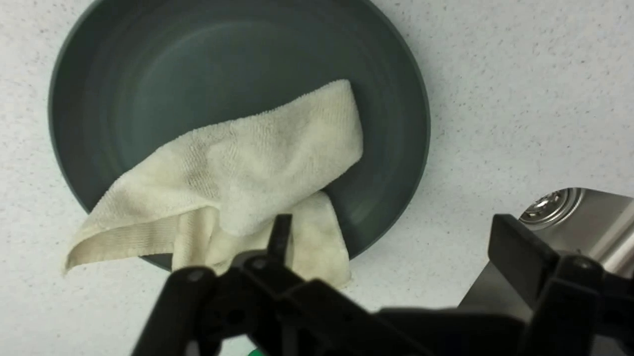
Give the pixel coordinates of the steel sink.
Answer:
(599, 224)

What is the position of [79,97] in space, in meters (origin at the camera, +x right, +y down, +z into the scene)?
(-0.151, -0.051, 0.234)

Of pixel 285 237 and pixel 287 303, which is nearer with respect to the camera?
pixel 287 303

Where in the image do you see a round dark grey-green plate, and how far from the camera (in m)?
(212, 69), 0.250 m

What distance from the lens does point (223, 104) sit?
0.865 feet

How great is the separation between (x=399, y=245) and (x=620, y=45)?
241 millimetres

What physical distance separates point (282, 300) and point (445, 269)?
0.347 meters

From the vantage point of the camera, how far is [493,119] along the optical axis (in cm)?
29.9

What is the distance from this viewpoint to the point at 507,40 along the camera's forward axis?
26.4 centimetres

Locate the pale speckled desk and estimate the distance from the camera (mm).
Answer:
(497,99), 289 mm

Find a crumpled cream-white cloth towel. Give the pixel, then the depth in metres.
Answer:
(242, 163), 0.246 metres

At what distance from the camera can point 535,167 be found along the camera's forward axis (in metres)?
0.332

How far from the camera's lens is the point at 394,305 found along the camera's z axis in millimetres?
435

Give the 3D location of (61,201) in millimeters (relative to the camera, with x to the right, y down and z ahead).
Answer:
(-206, 19, 297)

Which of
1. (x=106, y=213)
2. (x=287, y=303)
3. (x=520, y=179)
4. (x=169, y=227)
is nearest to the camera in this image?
(x=287, y=303)

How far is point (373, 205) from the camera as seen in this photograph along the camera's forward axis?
0.317 meters

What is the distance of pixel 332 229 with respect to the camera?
29.2 cm

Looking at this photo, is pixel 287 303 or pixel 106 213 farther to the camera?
pixel 106 213

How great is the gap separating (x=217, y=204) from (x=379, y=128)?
0.443 feet

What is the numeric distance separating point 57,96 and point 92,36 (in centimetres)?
4.4

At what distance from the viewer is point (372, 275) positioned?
0.389 meters
